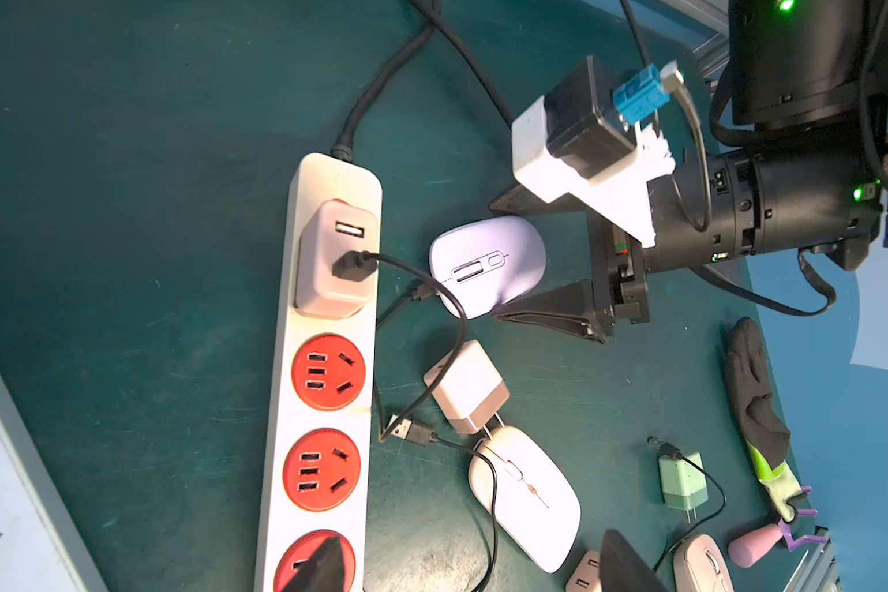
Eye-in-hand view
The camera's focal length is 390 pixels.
Measured along the approach axis, the fingertips are short of the lilac mouse @ (486, 263) by 188 millimetres.
The grey-pink adapter @ (332, 262) lies to the gripper's left.
The forward offset of the grey-pink adapter @ (332, 262) from the gripper's fingertips along the gripper's axis is 91 millimetres.
To point right at the lilac mouse @ (486, 263), I need to shift 10 millimetres right and 0 millimetres up.
To face the grey-pink adapter @ (332, 262) head-on, the arm should shift in its camera frame up.
